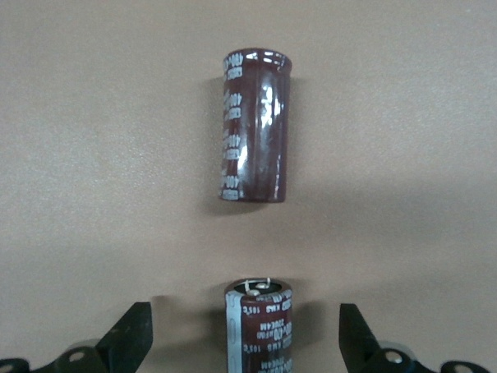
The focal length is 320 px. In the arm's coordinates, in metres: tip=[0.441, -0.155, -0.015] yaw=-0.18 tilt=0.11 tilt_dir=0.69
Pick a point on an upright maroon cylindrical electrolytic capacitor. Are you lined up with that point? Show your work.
Upright maroon cylindrical electrolytic capacitor: at (259, 337)
Spot straight below the gripper: (245, 321)
Error right in the image ≈ 0.005 m
Error up in the image ≈ 0.006 m (as if seen from straight overhead; perspective puts the point's pixel below the landing spot)
Image right, in the arm's axes = (cos(yaw), sin(yaw)) = (cos(-0.18), sin(-0.18)) = (0.984, -0.179)
Image up, in the arm's axes = (-sin(yaw), cos(yaw)) = (0.179, 0.984)
Move = error right * image right + error up * image up = 0.005 * (0.984, -0.179) + 0.006 * (0.179, 0.984) = (0.006, 0.005) m
Target = tip + move = (0.441, -0.155) + (0.006, 0.005) = (0.447, -0.150) m
Distance to move = sqrt(0.006^2 + 0.005^2) = 0.008 m
Lined up (within 0.02 m)? 0.008 < 0.02, so yes
